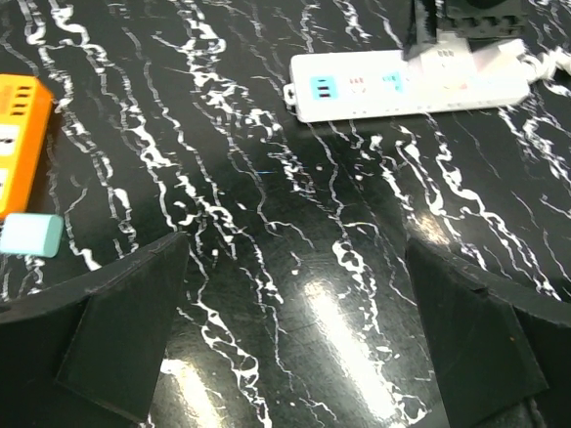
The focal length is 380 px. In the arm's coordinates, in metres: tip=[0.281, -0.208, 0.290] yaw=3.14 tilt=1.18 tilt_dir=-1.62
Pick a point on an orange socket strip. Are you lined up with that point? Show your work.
Orange socket strip: pixel (20, 101)
Where the gripper would land if lowered straight down: (271, 292)
Gap right in the picture ≈ -0.281 m
Gap up in the picture ≈ 0.196 m
Picture right, in the arm's axes = (cos(yaw), sin(yaw)) = (cos(3.14), sin(3.14)) = (-1.000, 0.002)
Picture up, in the arm's axes = (-sin(yaw), cos(yaw)) = (-0.002, -1.000)
Move = gap right × picture right + gap up × picture up = -0.281 × (-1.000, 0.002) + 0.196 × (-0.002, -1.000) = (0.281, -0.197) m
Target = tip + move = (0.281, -0.208) + (0.281, -0.197) = (0.562, -0.405) m
Length of the move = √(0.281² + (-0.197)²) = 0.343 m
Lined up (within 0.02 m)? 0.343 ≥ 0.02, so no
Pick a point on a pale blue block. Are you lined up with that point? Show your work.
Pale blue block: pixel (28, 233)
Where the gripper would land if lowered straight down: (271, 292)
Gap right in the picture ≈ -0.245 m
Gap up in the picture ≈ 0.052 m
Picture right, in the arm's axes = (cos(yaw), sin(yaw)) = (cos(3.14), sin(3.14)) = (-1.000, 0.002)
Picture up, in the arm's axes = (-sin(yaw), cos(yaw)) = (-0.002, -1.000)
Move = gap right × picture right + gap up × picture up = -0.245 × (-1.000, 0.002) + 0.052 × (-0.002, -1.000) = (0.245, -0.052) m
Target = tip + move = (0.281, -0.208) + (0.245, -0.052) = (0.526, -0.260) m
Length of the move = √(0.245² + (-0.052)²) = 0.250 m
Lined up (within 0.02 m)? 0.250 ≥ 0.02, so no
